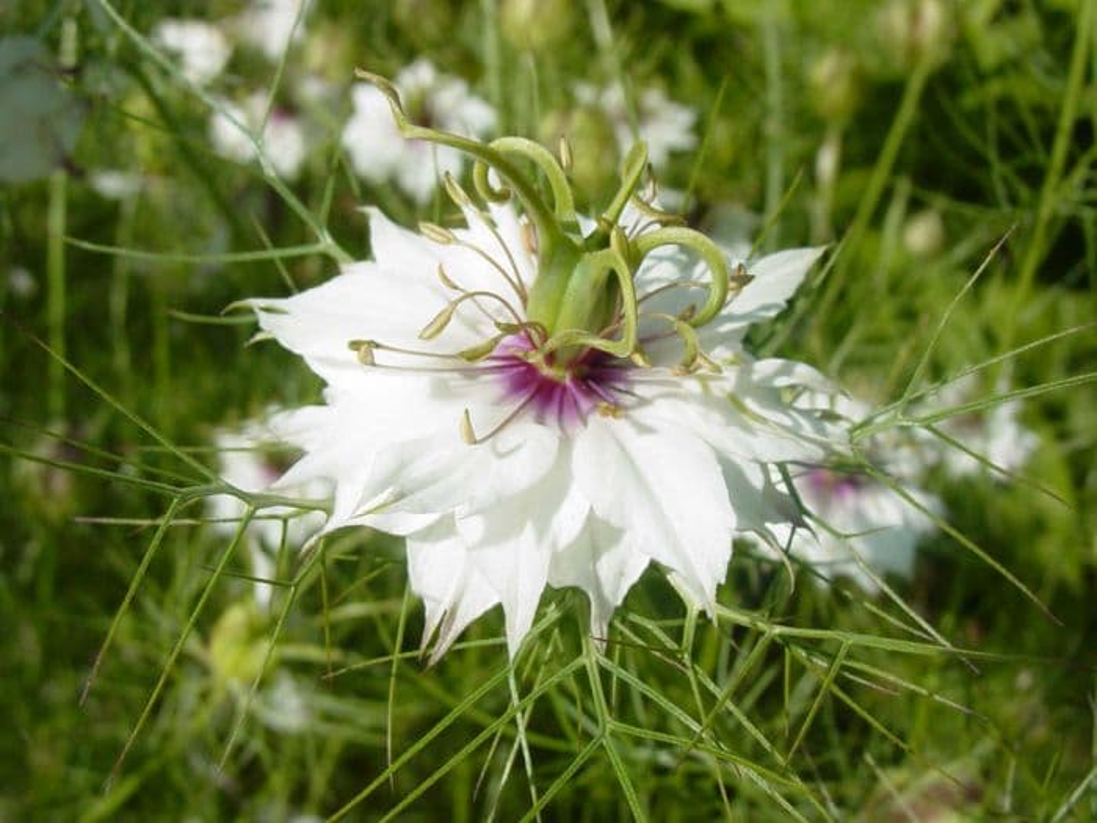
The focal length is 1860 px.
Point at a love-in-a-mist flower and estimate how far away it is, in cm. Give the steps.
Pixel: (546, 395)
Endpoints: (268, 334), (832, 438)
Apparent span = sqrt((832 - 268)^2 + (438 - 334)^2) = 574 px
Physical span: about 4.3 cm
Depth = focal length * physical span / apparent span = 1860 * 4.3 / 574 = 13.9 cm
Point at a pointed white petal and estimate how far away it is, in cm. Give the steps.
Pixel: (660, 497)
Endpoints: (591, 417), (724, 572)
Apparent span = sqrt((724 - 591)^2 + (572 - 417)^2) = 204 px
Physical span: about 1.5 cm
Depth = focal length * physical span / apparent span = 1860 * 1.5 / 204 = 13.7 cm
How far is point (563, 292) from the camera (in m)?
0.140
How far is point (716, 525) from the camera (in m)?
0.132
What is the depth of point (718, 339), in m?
0.146
